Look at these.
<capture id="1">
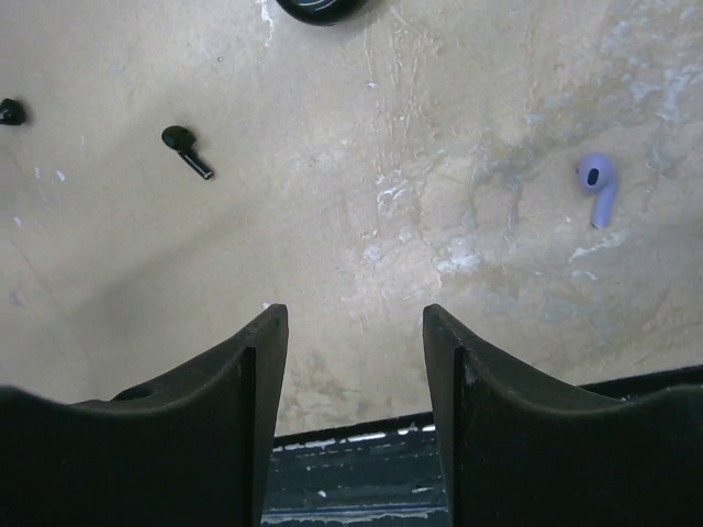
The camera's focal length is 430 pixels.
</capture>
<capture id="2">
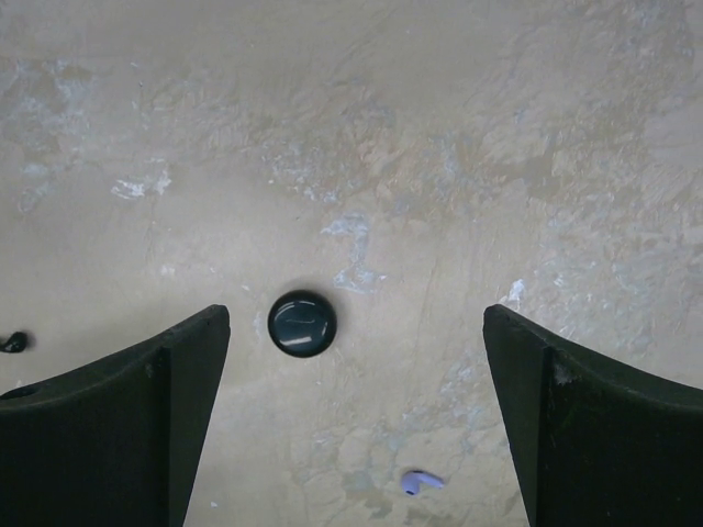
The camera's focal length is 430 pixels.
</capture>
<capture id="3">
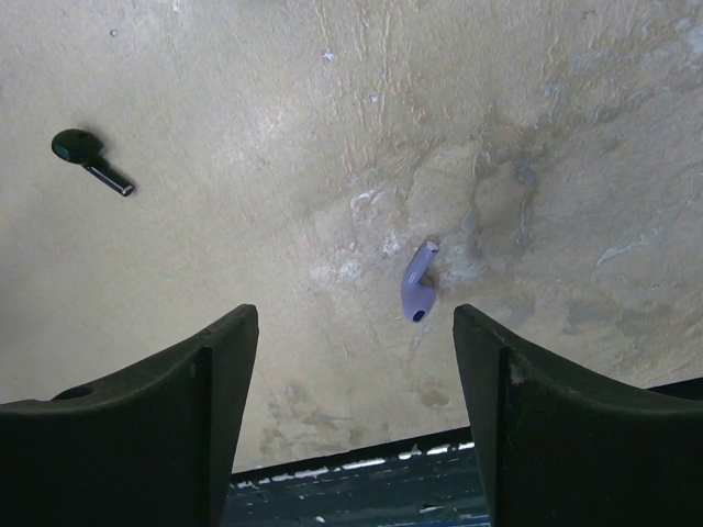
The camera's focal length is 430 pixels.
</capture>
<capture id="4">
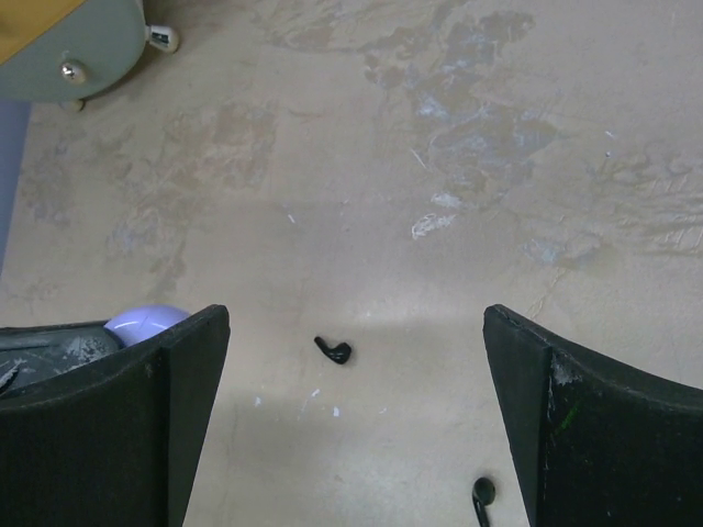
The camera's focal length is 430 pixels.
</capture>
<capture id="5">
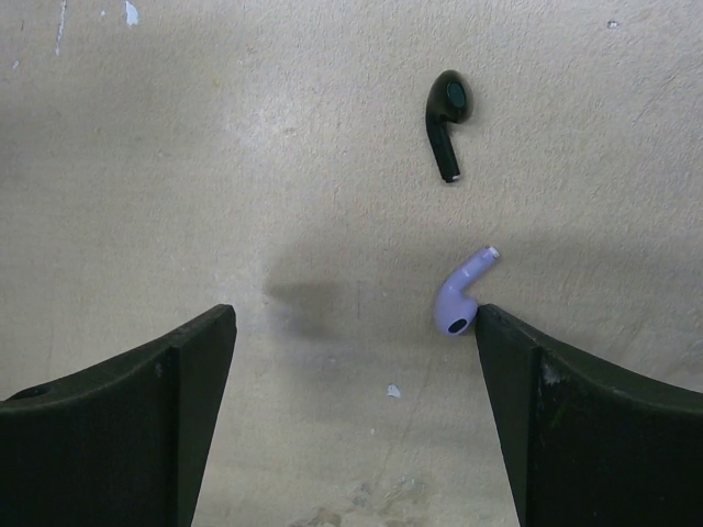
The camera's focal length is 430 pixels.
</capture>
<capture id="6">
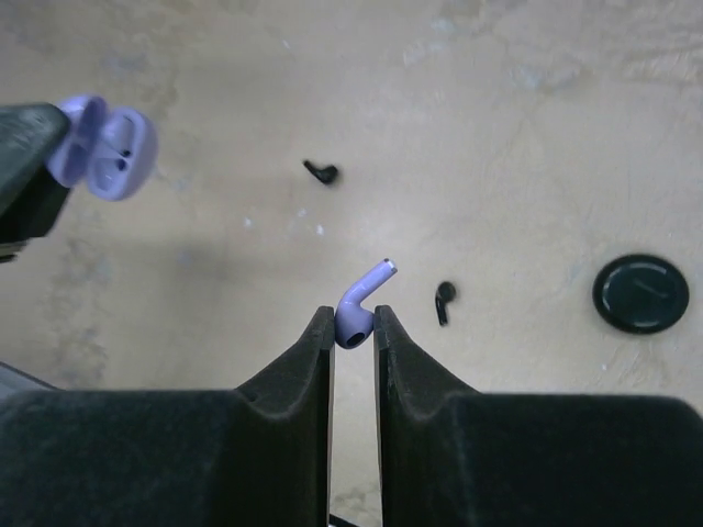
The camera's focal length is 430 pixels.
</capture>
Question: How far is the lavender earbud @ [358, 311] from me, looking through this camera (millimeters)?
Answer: approx. 144 millimeters

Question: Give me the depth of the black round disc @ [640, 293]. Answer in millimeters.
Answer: approx. 249 millimeters

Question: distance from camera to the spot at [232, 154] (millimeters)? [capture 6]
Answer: approx. 380 millimeters

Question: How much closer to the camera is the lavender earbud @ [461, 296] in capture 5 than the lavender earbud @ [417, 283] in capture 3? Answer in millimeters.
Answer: 23 millimeters

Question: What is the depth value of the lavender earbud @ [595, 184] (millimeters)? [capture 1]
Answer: approx. 166 millimeters

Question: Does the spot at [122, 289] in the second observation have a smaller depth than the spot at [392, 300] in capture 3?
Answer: no

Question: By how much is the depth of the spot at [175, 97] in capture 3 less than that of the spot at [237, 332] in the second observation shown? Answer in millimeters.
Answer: 163 millimeters

